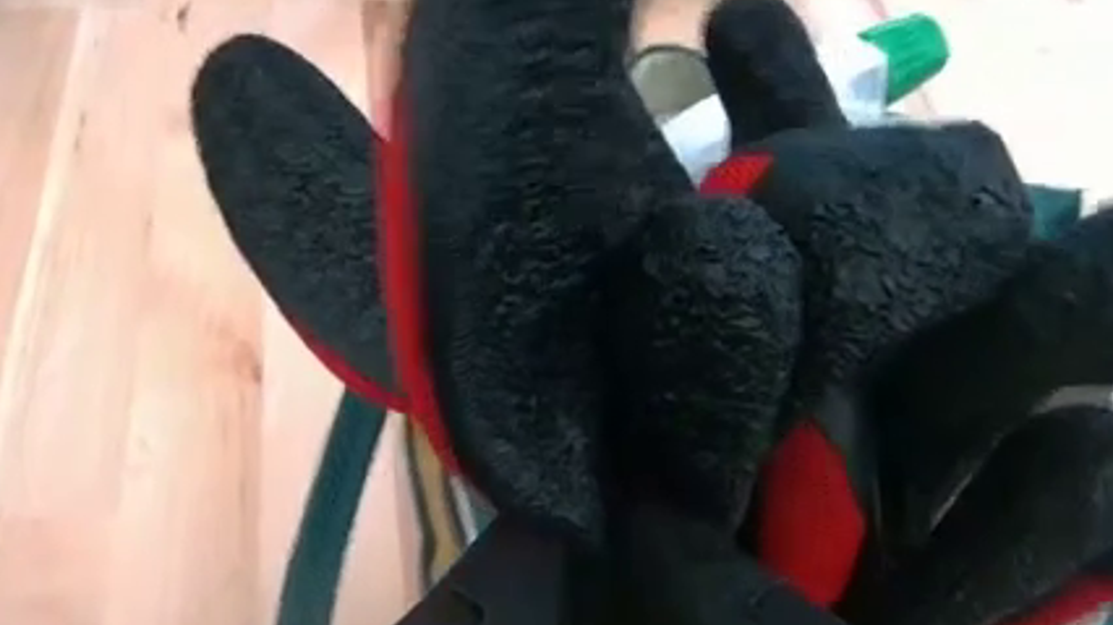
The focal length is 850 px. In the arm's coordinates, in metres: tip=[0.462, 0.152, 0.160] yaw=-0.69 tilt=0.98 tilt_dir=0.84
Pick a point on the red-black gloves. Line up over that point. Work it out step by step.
Red-black gloves: at (719, 283)
Where the gripper would land: (587, 506)
Gap right in the picture ≈ 0.011 m
Gap up in the picture ≈ 0.012 m
Picture right, in the arm's axes = (cos(yaw), sin(yaw)) = (cos(-0.69), sin(-0.69)) = (0.771, -0.637)
Picture up, in the arm's axes = (-sin(yaw), cos(yaw)) = (0.637, 0.771)
Move = gap right × picture right + gap up × picture up = 0.011 × (0.771, -0.637) + 0.012 × (0.637, 0.771) = (0.016, 0.002) m
Target = tip + move = (0.462, 0.152) + (0.016, 0.002) = (0.478, 0.154) m
Distance to move = √(0.016² + 0.002²) = 0.016 m
Lined up to begin with (within 0.02 m)? 0.016 < 0.02, so yes
